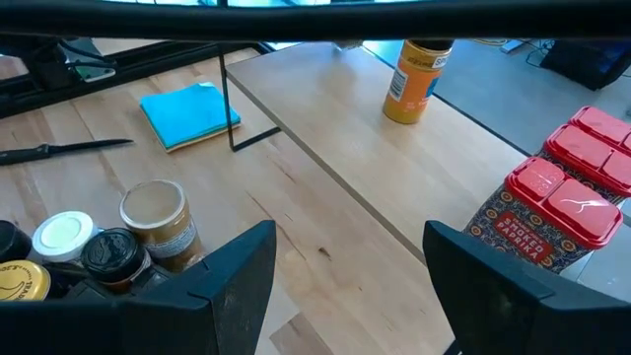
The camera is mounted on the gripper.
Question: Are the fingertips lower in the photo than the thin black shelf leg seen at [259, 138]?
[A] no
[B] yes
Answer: [B] yes

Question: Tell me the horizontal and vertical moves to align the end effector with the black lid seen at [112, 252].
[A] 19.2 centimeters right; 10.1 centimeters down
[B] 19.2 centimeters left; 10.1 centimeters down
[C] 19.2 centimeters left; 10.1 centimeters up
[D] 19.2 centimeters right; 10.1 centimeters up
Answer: [B] 19.2 centimeters left; 10.1 centimeters down

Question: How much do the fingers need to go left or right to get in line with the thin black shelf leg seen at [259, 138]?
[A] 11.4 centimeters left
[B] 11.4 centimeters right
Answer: [A] 11.4 centimeters left

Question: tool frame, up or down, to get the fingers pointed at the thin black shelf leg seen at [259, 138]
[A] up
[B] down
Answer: [B] down

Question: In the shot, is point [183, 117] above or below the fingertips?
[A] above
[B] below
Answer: [A] above

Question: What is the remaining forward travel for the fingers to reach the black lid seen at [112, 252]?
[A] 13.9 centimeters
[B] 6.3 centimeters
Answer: [A] 13.9 centimeters

